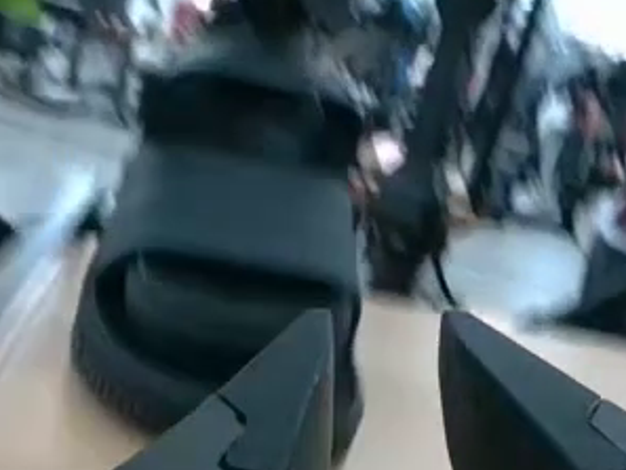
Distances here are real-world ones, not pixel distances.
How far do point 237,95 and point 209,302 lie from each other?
0.102 m

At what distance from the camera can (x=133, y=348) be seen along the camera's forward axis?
19.2 cm

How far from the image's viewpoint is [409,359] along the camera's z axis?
29.5 centimetres

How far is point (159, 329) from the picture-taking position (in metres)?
0.196

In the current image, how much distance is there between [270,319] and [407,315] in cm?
15.9

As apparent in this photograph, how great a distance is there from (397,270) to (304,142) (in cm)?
49.9

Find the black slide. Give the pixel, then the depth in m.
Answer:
(220, 243), 0.222 m

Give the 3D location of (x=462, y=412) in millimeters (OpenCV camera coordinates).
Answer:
(20, 24, 92)

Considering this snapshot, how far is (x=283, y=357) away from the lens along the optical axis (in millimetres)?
86

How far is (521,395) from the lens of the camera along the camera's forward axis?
0.075 meters

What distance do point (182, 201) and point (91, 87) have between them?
18.514 ft

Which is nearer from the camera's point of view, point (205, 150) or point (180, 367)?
point (180, 367)

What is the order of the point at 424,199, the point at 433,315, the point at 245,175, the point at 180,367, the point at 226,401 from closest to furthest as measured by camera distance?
the point at 226,401 → the point at 180,367 → the point at 245,175 → the point at 433,315 → the point at 424,199

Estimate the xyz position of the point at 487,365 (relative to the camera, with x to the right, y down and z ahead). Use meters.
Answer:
(0.022, 0.016, 0.084)

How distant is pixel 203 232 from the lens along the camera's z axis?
226mm

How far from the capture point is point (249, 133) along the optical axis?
0.901 feet

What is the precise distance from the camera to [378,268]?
774 millimetres

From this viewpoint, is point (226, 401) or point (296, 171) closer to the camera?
point (226, 401)
